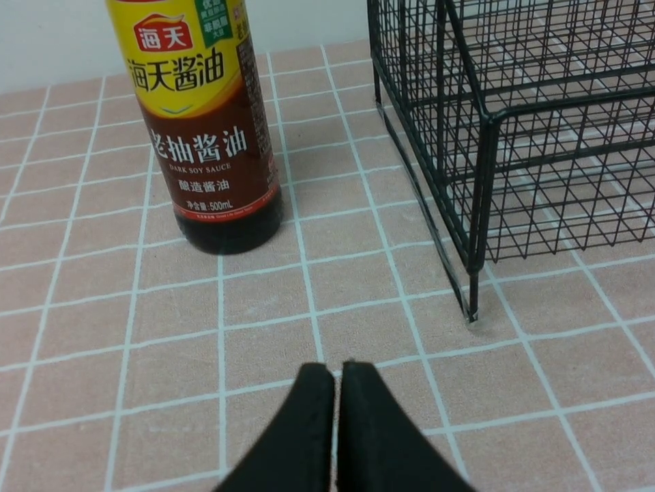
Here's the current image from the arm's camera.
Checking the spot at pixel column 349, row 60 against the spot at pixel column 288, row 432, the farther from the camera turns out to be the spot at pixel column 349, row 60.
Along the camera's viewing axis, the spot at pixel column 243, row 42 is 30.8 centimeters out.
The straight-line distance between the spot at pixel column 152, row 160 and the spot at pixel column 288, row 432 is 41.6 centimeters.
The spot at pixel column 598, row 326 is at a depth of 31.7 centimeters.
Between the spot at pixel column 356, row 383 and the spot at pixel column 310, row 178, the greater distance from the camera belongs to the spot at pixel column 310, row 178.
The range from the camera to the spot at pixel column 152, row 160 is 47.1 centimeters.
The estimated distance from the spot at pixel column 310, row 178 to the spot at pixel column 243, row 42 is 14.3 centimeters.
The vector from the spot at pixel column 598, row 326 to the spot at pixel column 349, row 60 has a length of 35.0 centimeters.
